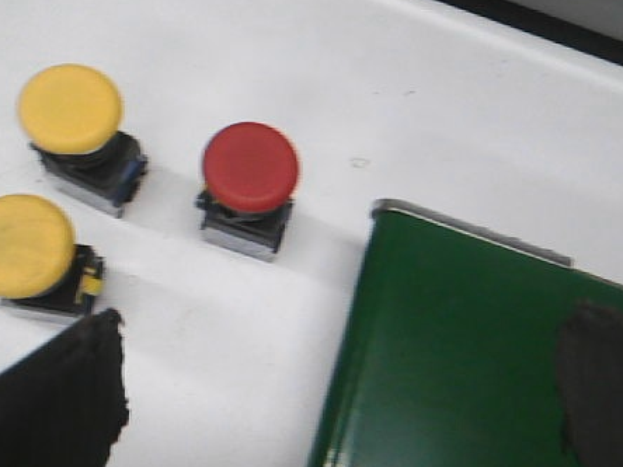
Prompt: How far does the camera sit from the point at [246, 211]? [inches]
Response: 10.4

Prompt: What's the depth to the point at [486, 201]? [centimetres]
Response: 35.4

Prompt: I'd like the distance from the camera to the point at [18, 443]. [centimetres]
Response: 8.0

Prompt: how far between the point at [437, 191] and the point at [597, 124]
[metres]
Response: 0.105

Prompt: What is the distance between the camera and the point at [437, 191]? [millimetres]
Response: 353

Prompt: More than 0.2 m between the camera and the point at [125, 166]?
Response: yes

